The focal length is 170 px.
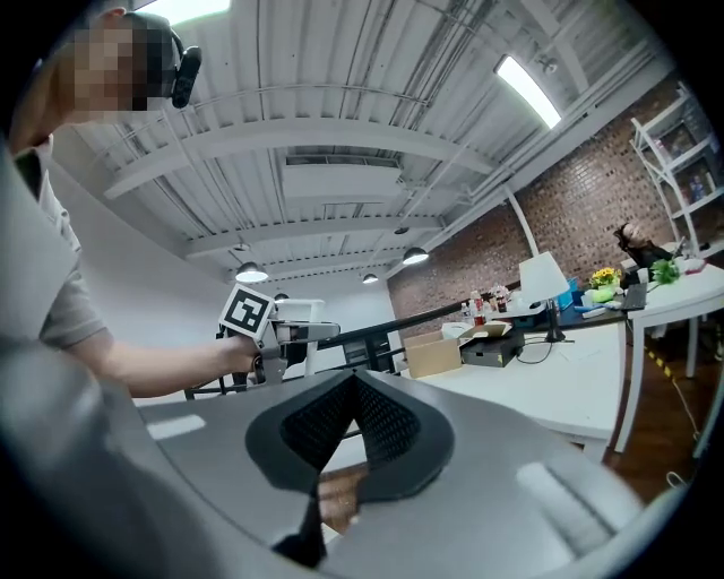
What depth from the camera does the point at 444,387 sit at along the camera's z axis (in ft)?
1.752

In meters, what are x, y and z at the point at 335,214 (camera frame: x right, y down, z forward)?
(-0.414, -1.344, 3.088)

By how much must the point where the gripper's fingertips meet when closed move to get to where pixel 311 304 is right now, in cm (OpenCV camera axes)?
(-8.2, -1.4, 21.9)

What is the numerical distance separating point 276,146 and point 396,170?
1405 millimetres

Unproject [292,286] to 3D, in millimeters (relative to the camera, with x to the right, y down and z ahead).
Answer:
(-2238, 58, 5681)

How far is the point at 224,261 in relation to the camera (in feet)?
12.050

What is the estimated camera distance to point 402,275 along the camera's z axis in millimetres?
6195

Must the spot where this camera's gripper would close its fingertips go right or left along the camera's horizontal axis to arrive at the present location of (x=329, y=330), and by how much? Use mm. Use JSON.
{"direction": "left", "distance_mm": 40}

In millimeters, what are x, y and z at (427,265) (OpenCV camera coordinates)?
(2073, -590, 4837)

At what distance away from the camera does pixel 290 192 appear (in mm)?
1876

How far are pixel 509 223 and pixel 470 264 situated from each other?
4.058 feet

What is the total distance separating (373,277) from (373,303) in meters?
1.051

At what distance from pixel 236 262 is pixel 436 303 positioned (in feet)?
18.457

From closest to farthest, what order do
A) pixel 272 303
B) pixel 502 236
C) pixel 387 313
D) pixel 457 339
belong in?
1. pixel 272 303
2. pixel 457 339
3. pixel 502 236
4. pixel 387 313

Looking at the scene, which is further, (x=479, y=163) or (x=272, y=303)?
(x=479, y=163)

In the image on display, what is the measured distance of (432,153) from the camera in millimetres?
1672

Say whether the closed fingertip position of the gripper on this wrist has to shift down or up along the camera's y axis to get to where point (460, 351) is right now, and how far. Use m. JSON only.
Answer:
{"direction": "down", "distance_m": 0.246}

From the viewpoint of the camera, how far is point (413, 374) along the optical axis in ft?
2.198

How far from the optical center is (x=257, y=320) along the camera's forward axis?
0.222 metres

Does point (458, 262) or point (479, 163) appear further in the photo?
point (458, 262)

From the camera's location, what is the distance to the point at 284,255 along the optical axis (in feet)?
14.003

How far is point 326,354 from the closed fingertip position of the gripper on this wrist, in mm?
6261

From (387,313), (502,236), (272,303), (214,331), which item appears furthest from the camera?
(387,313)

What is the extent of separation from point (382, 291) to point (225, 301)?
5.160m

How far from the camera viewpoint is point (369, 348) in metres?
1.223

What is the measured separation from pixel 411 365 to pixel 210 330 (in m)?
4.188
